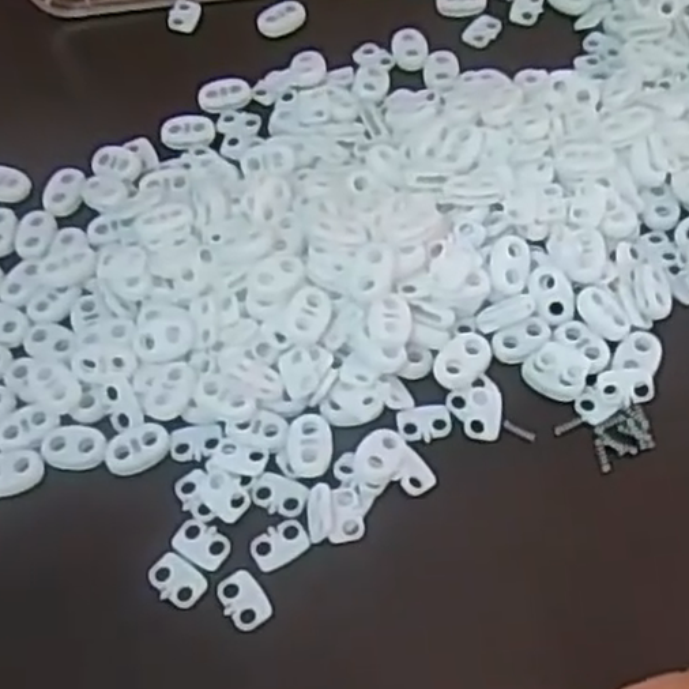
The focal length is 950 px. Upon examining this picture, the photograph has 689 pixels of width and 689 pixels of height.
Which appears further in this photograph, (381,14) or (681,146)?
(381,14)

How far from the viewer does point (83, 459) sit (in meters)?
0.327

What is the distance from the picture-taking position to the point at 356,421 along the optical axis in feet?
1.063

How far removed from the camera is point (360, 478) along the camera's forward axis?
0.315 m

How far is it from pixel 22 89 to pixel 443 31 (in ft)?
0.643

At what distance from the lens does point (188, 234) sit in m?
0.358

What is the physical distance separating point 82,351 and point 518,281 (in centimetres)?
15.8

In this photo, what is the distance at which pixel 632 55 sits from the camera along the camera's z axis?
0.404 metres

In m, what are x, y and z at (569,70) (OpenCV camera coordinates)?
(0.098, -0.119, 0.412)

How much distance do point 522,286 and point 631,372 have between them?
0.050m

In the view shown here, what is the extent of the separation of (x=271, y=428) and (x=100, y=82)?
21.4cm

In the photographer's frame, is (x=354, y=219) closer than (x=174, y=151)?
Yes

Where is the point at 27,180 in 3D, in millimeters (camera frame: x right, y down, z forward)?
(-130, -68, 399)

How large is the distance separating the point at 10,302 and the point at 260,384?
0.109 meters

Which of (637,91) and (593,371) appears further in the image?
(637,91)

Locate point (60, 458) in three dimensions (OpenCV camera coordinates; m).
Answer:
(-0.097, 0.039, 0.328)

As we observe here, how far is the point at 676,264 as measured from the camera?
35.0cm

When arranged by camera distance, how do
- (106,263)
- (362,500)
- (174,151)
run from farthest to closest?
1. (174,151)
2. (106,263)
3. (362,500)

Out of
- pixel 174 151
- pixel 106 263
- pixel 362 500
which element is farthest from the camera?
pixel 174 151

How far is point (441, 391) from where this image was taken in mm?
331

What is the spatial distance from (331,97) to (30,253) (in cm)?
13.8

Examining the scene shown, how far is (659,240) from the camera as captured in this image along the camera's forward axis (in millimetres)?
360

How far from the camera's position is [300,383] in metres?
0.327
